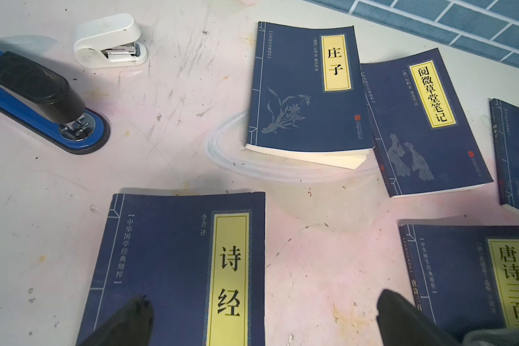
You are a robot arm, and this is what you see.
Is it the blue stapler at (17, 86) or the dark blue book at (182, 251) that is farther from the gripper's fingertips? The blue stapler.
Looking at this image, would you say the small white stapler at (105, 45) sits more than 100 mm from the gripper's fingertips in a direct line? Yes.
